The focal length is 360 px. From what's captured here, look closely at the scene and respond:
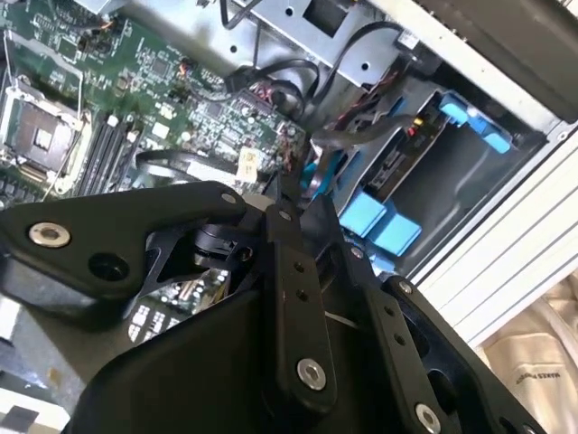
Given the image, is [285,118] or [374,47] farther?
[285,118]

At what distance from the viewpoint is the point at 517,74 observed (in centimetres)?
17.7

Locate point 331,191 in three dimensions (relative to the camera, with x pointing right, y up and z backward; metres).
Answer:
(0.033, 0.019, -0.268)

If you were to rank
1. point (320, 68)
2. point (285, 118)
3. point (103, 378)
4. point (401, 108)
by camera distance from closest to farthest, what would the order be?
point (103, 378) → point (401, 108) → point (320, 68) → point (285, 118)

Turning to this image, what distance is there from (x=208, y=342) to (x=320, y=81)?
0.972 feet

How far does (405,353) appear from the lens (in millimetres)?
78

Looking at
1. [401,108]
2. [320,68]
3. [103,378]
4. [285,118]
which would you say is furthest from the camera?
[285,118]

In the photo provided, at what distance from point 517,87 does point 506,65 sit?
0.044ft

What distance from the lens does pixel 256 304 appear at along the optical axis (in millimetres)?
84

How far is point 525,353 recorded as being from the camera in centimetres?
61.5

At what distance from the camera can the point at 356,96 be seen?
1.099 feet

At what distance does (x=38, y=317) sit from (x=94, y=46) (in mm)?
320

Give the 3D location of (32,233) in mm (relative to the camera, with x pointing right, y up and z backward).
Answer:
(-47, -3, -65)

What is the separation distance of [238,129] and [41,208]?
284mm

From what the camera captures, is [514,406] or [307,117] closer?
[514,406]

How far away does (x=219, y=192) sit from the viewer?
0.364 ft

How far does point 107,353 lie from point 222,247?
0.052 m

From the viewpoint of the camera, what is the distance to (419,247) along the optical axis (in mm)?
254

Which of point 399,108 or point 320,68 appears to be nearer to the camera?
point 399,108

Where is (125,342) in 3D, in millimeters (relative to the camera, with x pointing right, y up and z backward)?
(-30, -24, -66)

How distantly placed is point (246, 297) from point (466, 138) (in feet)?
0.814

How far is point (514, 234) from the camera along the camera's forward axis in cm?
42.1

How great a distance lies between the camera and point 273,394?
6.1 cm
